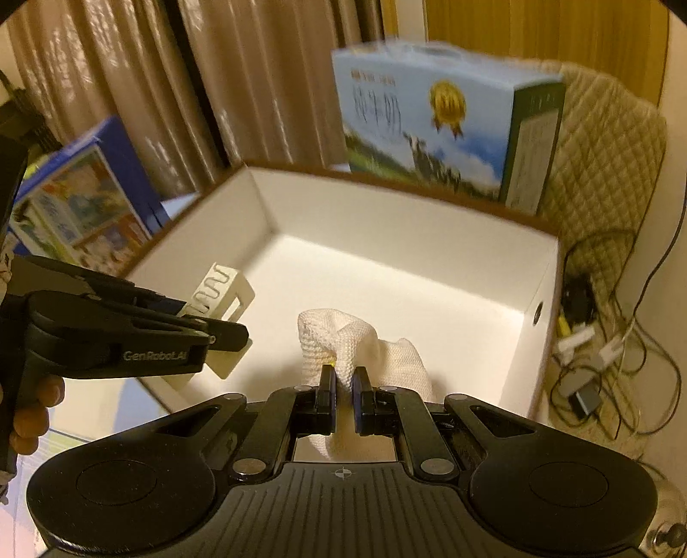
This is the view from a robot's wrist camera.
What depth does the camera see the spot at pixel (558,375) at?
I'd say 0.531 m.
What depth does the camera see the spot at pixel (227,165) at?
I'd say 1.397 m.
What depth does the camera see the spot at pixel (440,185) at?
I'd say 0.339 m.
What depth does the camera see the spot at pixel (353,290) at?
I'd say 0.344 m.
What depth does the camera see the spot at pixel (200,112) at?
I'd say 1.140 m.
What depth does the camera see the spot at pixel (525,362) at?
I'd say 0.204 m.
